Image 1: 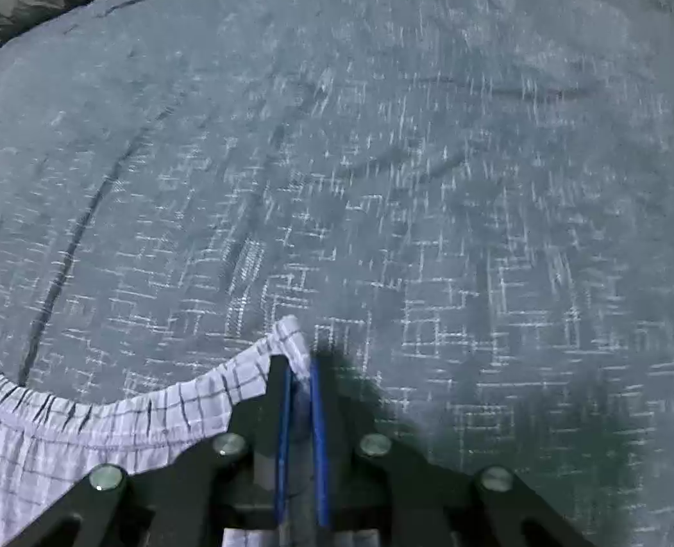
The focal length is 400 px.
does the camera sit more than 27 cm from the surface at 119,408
no
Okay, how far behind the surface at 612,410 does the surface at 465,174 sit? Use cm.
6.8 cm
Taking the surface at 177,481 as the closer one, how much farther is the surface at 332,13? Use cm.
23.2 cm
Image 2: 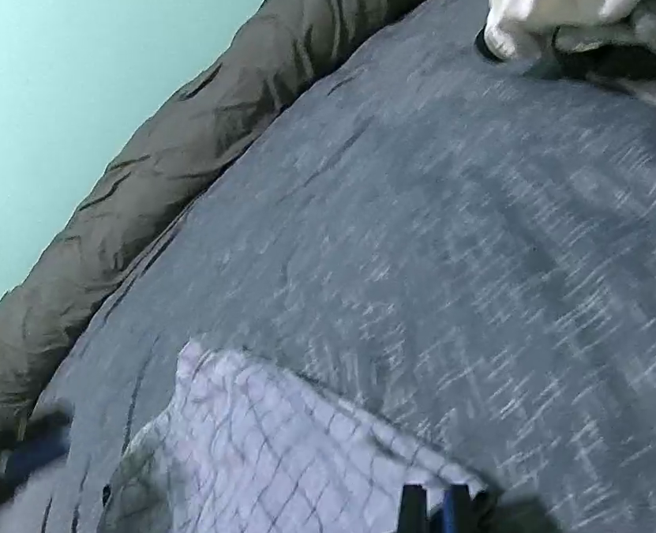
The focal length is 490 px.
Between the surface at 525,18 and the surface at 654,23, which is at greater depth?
the surface at 525,18
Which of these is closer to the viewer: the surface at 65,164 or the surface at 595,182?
the surface at 595,182
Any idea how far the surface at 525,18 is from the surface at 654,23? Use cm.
11.0 cm
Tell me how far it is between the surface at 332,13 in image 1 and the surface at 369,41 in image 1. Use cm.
7.3 cm
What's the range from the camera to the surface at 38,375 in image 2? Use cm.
109.3 cm
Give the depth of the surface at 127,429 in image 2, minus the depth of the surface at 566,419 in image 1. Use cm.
32.3 cm
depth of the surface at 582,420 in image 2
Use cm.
12.4 cm
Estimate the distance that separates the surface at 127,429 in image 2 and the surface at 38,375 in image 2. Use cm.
87.0 cm
